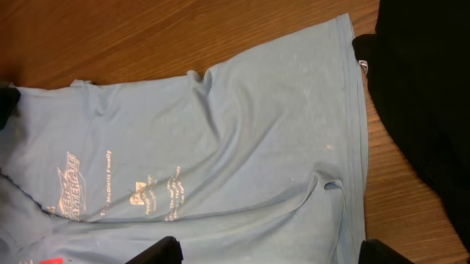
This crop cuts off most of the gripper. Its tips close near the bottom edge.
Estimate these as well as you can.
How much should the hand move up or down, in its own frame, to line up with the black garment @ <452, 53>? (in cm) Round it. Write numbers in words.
up: five centimetres

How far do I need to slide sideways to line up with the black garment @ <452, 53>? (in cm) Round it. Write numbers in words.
right: nineteen centimetres

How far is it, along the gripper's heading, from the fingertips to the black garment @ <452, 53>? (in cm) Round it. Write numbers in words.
twenty-three centimetres

